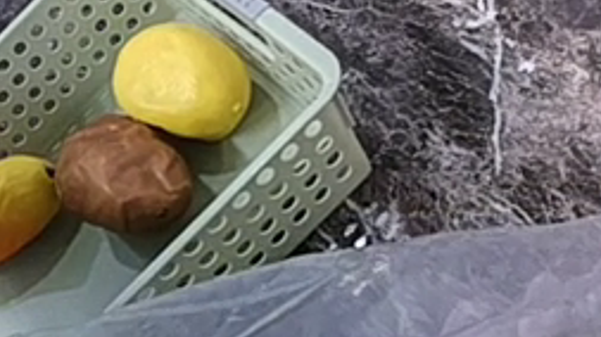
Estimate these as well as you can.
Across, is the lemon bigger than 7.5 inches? No
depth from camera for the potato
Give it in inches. 16.2 inches
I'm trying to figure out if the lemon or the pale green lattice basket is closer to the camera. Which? The pale green lattice basket
